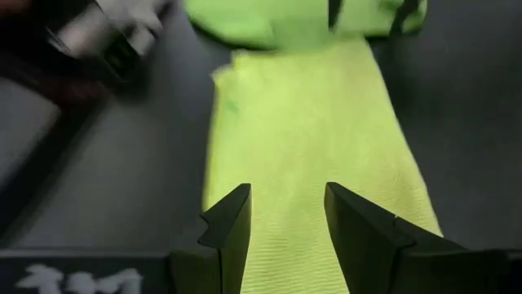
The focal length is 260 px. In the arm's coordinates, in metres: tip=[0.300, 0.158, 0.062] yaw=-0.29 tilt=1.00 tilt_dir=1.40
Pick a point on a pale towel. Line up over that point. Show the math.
Pale towel: at (310, 163)
Spot straight below the gripper: (299, 240)
Error right in the image ≈ 0.013 m
Error up in the image ≈ 0.056 m
Image right, in the arm's axes = (cos(yaw), sin(yaw)) = (cos(-0.29), sin(-0.29)) = (0.958, -0.286)
Image up, in the arm's axes = (-sin(yaw), cos(yaw)) = (0.286, 0.958)
Move = error right · image right + error up · image up = 0.013 · (0.958, -0.286) + 0.056 · (0.286, 0.958) = (0.028, 0.050) m
Goal = tip + move = (0.300, 0.158) + (0.028, 0.050) = (0.328, 0.208) m
Distance to move = √(0.028² + 0.050²) = 0.057 m
Lined up to begin with (within 0.02 m)? 0.057 ≥ 0.02, so no
